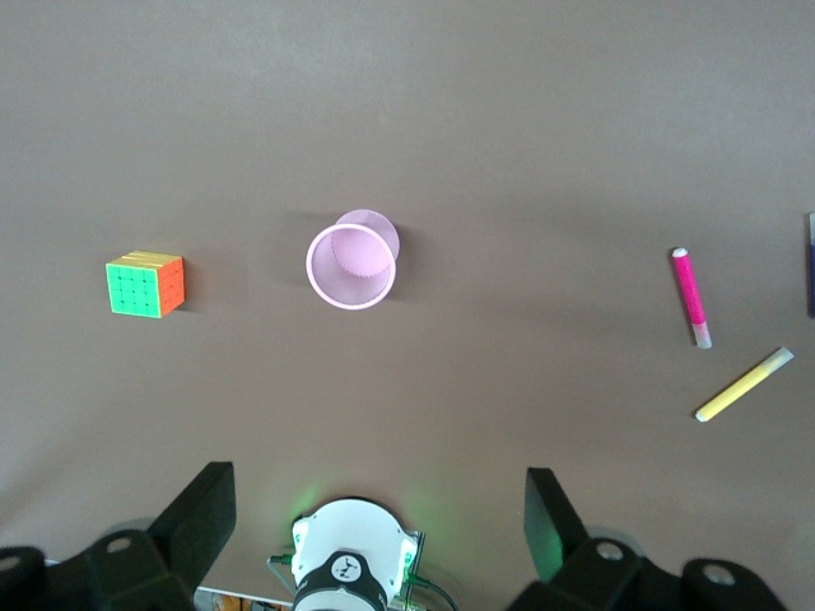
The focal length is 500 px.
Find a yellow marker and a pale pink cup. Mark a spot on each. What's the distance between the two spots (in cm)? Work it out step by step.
Yellow marker: pixel (745, 383), depth ≈ 60.9 cm
Pale pink cup: pixel (352, 260), depth ≈ 58.6 cm
Gap across the image ≈ 50.9 cm
Depth gap = 60.9 − 58.6 = 2.3 cm
Distance = √(gap across the image² + depth gap²) = √(50.9² + 2.3²) = 51.0 cm
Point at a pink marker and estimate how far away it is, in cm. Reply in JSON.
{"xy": [690, 294], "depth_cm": 57.1}
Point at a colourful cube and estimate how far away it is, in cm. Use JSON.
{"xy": [145, 284], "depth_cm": 56.4}
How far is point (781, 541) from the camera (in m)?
0.702
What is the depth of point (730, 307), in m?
0.583
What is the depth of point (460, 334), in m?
0.622
